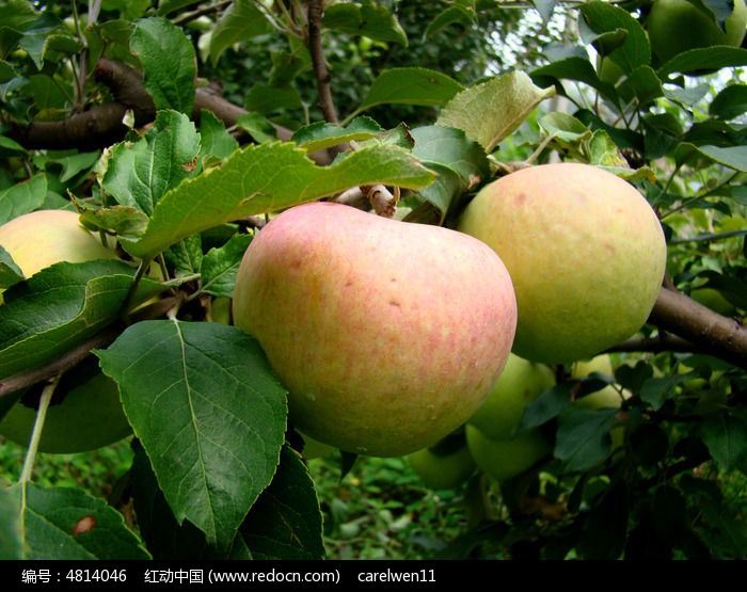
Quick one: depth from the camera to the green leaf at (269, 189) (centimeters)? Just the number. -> 28.4
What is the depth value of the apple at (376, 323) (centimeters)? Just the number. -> 29.4
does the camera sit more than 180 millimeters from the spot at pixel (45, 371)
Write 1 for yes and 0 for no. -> 1
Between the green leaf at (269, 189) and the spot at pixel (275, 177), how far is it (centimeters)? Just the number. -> 0.5
